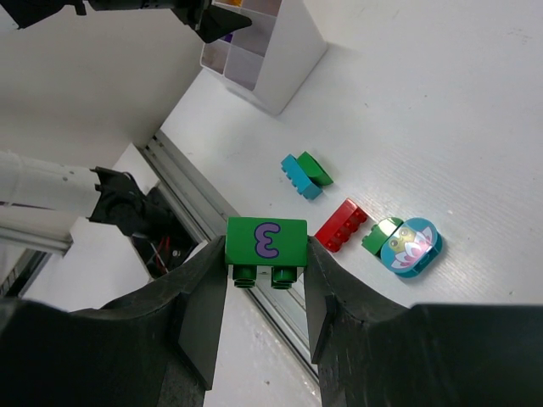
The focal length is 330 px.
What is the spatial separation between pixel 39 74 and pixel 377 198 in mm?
658

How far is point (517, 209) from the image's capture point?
12.48 inches

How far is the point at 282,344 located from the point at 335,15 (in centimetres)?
52.0

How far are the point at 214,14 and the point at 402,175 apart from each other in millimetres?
332

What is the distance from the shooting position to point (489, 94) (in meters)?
0.370

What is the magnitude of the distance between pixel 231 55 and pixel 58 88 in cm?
37.7

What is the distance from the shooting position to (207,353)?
0.339 ft

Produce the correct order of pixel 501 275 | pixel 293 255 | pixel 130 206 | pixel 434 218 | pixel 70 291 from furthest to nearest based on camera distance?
pixel 70 291
pixel 130 206
pixel 434 218
pixel 501 275
pixel 293 255

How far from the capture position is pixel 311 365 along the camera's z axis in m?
0.379

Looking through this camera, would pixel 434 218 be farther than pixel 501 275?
Yes

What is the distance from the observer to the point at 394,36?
473 millimetres

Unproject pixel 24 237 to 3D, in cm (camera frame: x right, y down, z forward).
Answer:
(-57.2, 8.2, 73.8)

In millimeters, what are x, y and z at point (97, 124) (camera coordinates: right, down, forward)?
(-398, -169, 726)

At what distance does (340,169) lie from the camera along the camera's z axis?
0.446 metres

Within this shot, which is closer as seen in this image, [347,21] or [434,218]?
[434,218]

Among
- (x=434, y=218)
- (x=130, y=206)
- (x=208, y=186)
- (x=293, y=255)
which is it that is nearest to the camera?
(x=293, y=255)

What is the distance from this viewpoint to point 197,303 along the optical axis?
0.091 meters

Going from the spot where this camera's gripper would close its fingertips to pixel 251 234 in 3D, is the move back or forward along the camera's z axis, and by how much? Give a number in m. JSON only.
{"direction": "back", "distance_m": 0.021}

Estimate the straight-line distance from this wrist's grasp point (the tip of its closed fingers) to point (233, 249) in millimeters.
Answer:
27

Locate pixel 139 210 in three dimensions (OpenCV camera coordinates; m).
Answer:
(-0.222, 0.015, 0.528)

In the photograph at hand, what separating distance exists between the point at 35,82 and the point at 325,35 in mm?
548

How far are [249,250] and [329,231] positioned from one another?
0.273 meters

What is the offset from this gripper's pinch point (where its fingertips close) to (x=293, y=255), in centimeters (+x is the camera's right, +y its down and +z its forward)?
(1.1, 0.1, -2.3)

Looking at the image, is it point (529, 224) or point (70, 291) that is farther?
point (70, 291)

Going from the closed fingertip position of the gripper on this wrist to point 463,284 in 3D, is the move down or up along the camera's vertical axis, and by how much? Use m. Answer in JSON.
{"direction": "down", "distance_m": 0.062}

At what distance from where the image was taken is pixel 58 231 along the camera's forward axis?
802 mm

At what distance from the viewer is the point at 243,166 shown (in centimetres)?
55.7
